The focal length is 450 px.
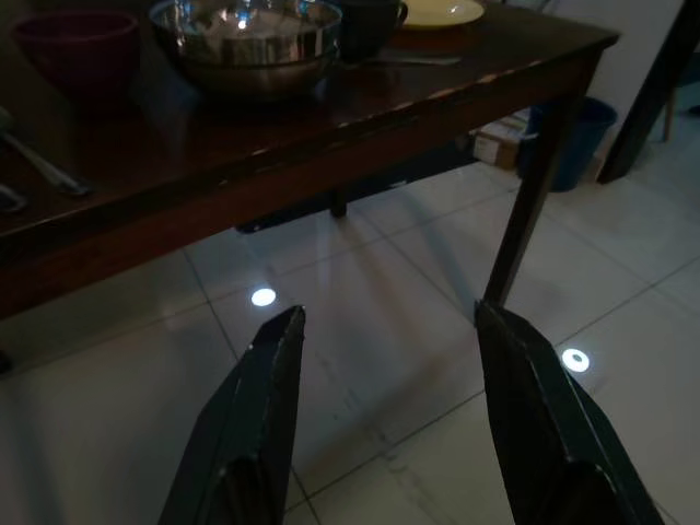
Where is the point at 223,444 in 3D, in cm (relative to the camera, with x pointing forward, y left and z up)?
(6.7, 1.9, -2.7)

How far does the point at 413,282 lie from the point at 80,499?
0.863 m

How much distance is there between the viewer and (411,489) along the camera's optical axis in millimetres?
816

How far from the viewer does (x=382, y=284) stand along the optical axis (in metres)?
1.226

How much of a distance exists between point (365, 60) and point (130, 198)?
1.044 feet

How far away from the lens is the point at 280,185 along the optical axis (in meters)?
0.372

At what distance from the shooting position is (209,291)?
3.899ft

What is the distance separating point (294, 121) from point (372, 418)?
698 mm

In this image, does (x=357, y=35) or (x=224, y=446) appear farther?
(x=357, y=35)

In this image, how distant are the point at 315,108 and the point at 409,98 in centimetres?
9.3

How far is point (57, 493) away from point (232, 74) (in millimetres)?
828

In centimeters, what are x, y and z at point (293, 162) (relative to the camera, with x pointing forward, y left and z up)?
(36.9, 4.9, 8.3)

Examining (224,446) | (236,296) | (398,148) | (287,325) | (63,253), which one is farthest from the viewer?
(236,296)

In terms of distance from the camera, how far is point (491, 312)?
10.1 centimetres

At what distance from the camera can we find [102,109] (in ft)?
1.256

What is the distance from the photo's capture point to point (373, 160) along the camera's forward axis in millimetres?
426

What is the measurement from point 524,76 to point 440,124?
0.487 ft

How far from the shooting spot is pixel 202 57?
0.349 m

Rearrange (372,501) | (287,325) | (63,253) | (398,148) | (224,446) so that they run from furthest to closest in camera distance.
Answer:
1. (372,501)
2. (398,148)
3. (63,253)
4. (287,325)
5. (224,446)

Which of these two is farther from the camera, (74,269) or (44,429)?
(44,429)

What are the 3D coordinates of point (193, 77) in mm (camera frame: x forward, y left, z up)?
(370, 133, 154)

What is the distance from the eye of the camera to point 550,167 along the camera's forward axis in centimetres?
79.0
